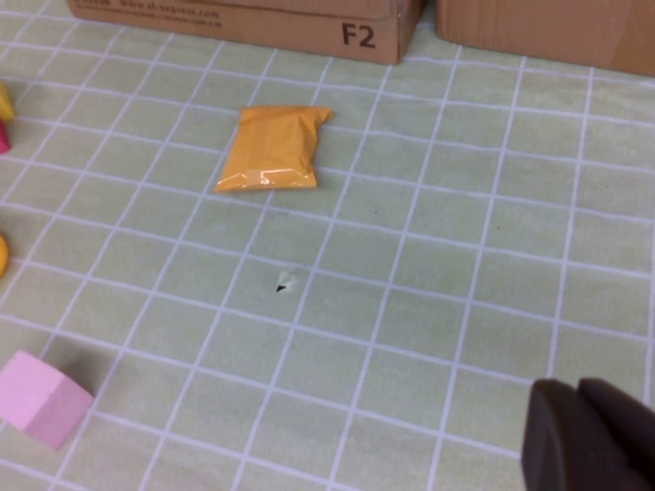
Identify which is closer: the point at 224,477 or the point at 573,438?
the point at 573,438

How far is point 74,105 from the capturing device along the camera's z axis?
1.642 ft

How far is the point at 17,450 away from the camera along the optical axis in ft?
1.157

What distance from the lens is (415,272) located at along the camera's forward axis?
384 mm

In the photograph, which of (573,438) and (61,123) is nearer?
(573,438)

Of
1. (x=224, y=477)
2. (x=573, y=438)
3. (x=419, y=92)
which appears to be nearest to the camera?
(x=573, y=438)

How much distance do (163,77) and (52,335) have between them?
0.759ft

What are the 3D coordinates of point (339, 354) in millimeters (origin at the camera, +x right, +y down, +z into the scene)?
(8, 56, 361)

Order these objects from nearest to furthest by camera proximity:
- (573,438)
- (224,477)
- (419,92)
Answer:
(573,438) → (224,477) → (419,92)

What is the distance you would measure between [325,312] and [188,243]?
109 millimetres

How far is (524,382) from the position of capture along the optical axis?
34.0 cm

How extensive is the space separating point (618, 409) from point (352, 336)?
268 mm

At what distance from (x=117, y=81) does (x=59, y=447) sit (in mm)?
299

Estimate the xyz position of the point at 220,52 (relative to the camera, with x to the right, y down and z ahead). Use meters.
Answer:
(-0.087, -0.171, 0.516)

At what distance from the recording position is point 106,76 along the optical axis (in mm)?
516

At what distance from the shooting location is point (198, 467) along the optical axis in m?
0.336

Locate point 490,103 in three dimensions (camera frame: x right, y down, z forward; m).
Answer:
(0.120, -0.113, 0.453)

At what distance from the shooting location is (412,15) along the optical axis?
0.482 metres

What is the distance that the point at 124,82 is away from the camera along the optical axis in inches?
20.07

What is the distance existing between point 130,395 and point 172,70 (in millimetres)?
278

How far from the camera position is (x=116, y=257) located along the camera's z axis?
41.6cm

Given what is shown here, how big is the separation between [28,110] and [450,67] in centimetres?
33.7

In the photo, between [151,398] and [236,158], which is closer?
[151,398]
